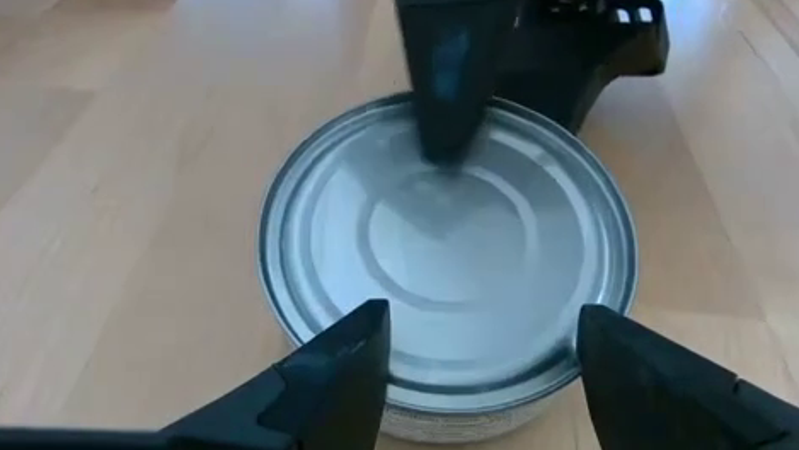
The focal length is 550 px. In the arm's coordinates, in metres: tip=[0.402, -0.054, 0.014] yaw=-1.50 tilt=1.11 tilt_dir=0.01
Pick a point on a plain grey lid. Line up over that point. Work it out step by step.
Plain grey lid: pixel (447, 246)
Where the gripper would land: (474, 336)
Gap right in the picture ≈ -0.005 m
Gap up in the picture ≈ 0.021 m
Picture right, in the arm's axes = (cos(yaw), sin(yaw)) = (cos(-1.50), sin(-1.50)) = (0.071, -0.997)
Picture up, in the arm's axes = (-sin(yaw), cos(yaw)) = (0.997, 0.071)
Move = gap right × picture right + gap up × picture up = -0.005 × (0.071, -0.997) + 0.021 × (0.997, 0.071) = (0.021, 0.006) m
Target = tip + move = (0.402, -0.054) + (0.021, 0.006) = (0.423, -0.048) m
Distance to move = √(0.021² + 0.006²) = 0.022 m
Lined up to begin with (within 0.02 m)? 0.022 ≥ 0.02, so no
